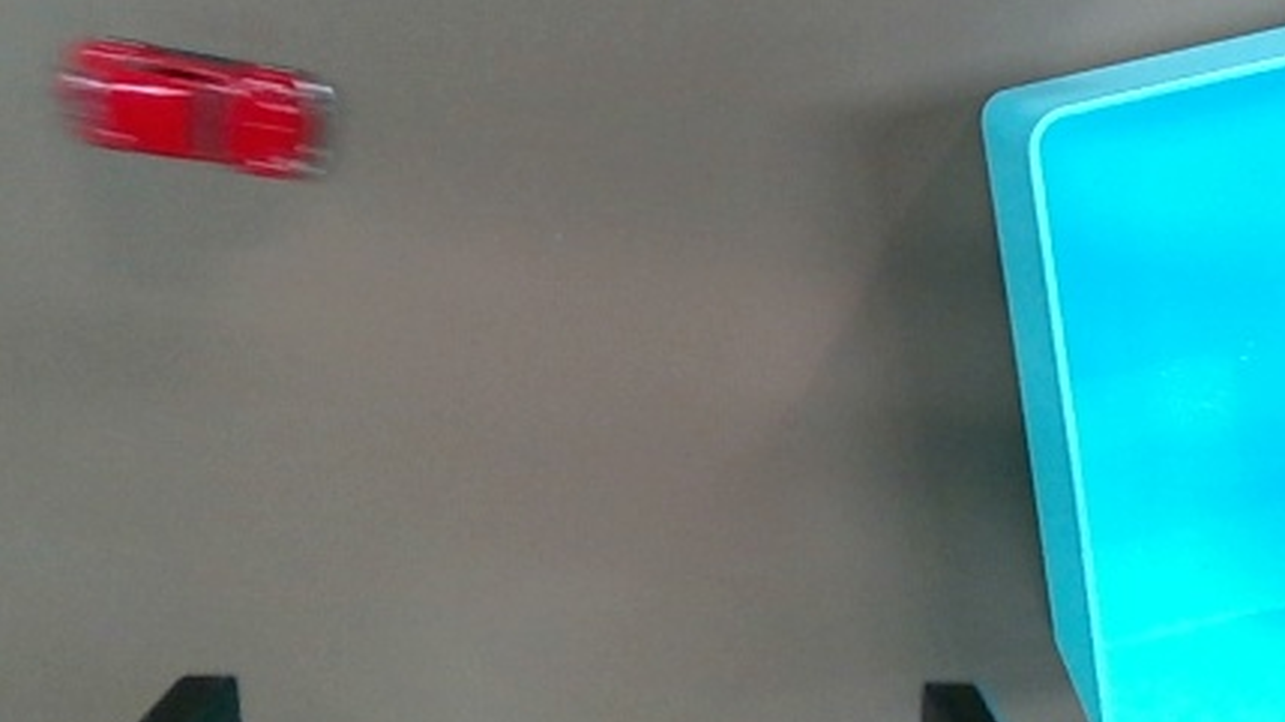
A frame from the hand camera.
To centre the red toy by extending the frame, which side should I extend, right or left?
[a] left
[b] right
Answer: a
If you read the photo like a line of English text, does the red toy come after or before the middle?
[a] after
[b] before
Answer: b
